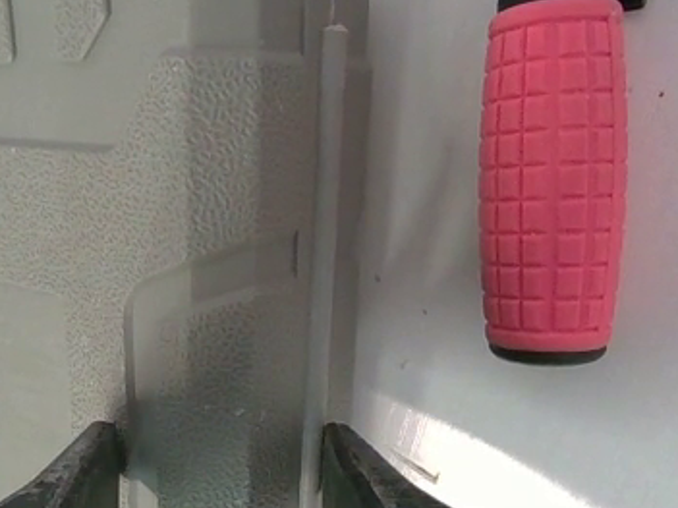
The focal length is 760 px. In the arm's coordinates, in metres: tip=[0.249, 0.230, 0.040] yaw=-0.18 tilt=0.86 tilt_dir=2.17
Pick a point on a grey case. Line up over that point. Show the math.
Grey case: pixel (116, 101)
Where the gripper would land: (222, 436)
Error right in the image ≈ -0.015 m
Error up in the image ≈ 0.063 m
Image right, in the arm's axes = (cos(yaw), sin(yaw)) = (cos(-0.18), sin(-0.18)) = (0.984, -0.179)
Image up, in the arm's axes = (-sin(yaw), cos(yaw)) = (0.179, 0.984)
Move = error right × image right + error up × image up = -0.015 × (0.984, -0.179) + 0.063 × (0.179, 0.984) = (-0.003, 0.065) m
New position = tip + move = (0.249, 0.230) + (-0.003, 0.065) = (0.246, 0.295) m
Length of the move = √((-0.003)² + 0.065²) = 0.065 m
Already lined up (within 0.02 m)? 0.065 ≥ 0.02, so no
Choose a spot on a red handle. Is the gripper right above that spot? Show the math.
Red handle: pixel (555, 149)
Where the gripper would land: (222, 436)
Error right in the image ≈ 0.052 m
Error up in the image ≈ 0.057 m
Image right, in the arm's axes = (cos(yaw), sin(yaw)) = (cos(-0.18), sin(-0.18)) = (0.984, -0.179)
Image up, in the arm's axes = (-sin(yaw), cos(yaw)) = (0.179, 0.984)
Move = error right × image right + error up × image up = 0.052 × (0.984, -0.179) + 0.057 × (0.179, 0.984) = (0.061, 0.047) m
New position = tip + move = (0.249, 0.230) + (0.061, 0.047) = (0.310, 0.277) m
Length of the move = √(0.061² + 0.047²) = 0.077 m
Lined up (within 0.02 m)? 0.077 ≥ 0.02, so no
